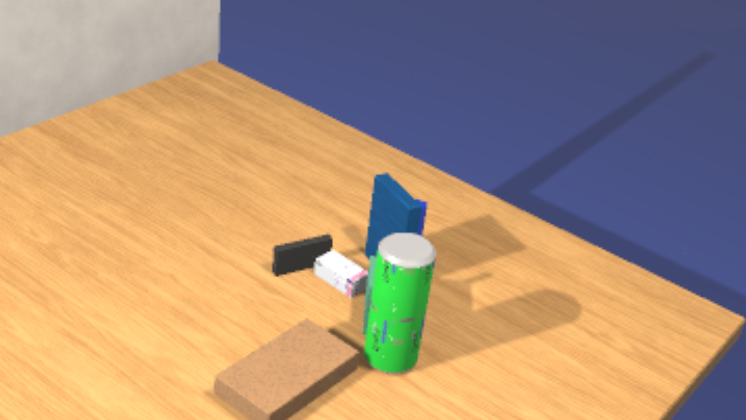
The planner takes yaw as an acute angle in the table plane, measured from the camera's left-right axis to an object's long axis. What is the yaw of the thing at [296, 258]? About 30°.
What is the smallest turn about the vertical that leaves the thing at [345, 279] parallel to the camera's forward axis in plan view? About 52°.
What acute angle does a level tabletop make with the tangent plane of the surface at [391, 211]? About 89°.
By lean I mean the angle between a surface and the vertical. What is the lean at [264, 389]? About 90°.
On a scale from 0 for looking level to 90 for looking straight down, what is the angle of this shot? About 33°.
